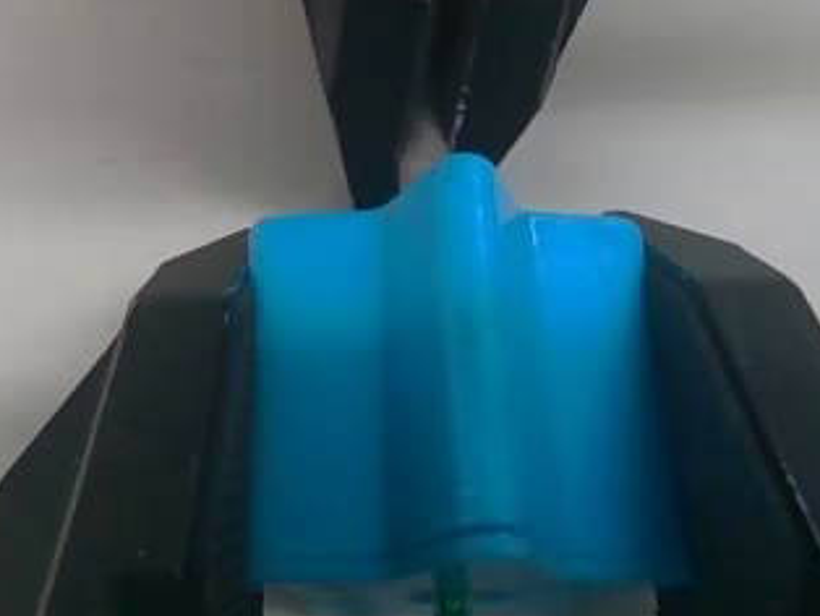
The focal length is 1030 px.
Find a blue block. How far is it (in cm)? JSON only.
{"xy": [455, 385], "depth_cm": 6.9}
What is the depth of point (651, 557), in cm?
6.9
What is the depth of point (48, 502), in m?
0.063
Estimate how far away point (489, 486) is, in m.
0.065
